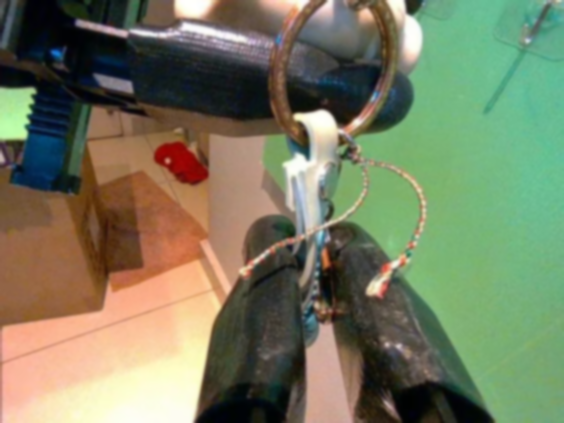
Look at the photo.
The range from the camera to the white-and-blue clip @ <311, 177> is 7.8 centimetres.
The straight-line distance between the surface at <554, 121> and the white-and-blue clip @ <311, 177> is 23.5 centimetres.
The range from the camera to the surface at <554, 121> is 23.0 centimetres.
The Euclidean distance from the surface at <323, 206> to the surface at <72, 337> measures 99.2 centimetres.
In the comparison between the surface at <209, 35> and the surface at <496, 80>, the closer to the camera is the surface at <209, 35>.
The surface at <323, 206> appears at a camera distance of 8.2 centimetres.
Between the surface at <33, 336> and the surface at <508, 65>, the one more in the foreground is the surface at <508, 65>.
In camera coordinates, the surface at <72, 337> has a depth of 86.3 centimetres.
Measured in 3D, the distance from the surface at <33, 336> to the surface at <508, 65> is 105.6 centimetres.
